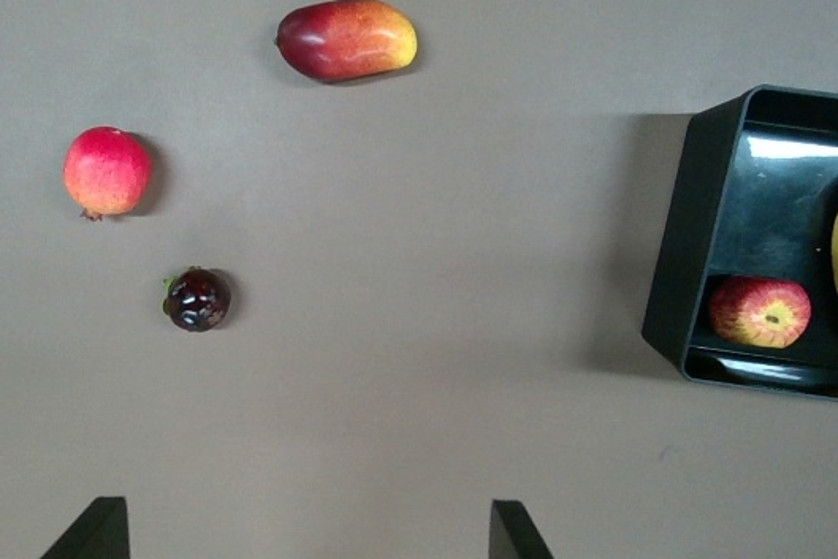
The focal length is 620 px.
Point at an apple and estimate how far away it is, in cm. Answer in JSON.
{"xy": [762, 312], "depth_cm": 53.6}
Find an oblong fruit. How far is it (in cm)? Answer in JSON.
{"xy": [336, 40], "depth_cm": 52.2}
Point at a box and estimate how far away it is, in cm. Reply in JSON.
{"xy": [762, 174], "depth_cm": 57.9}
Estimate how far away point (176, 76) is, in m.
0.583
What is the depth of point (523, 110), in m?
0.577
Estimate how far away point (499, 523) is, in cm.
14.1
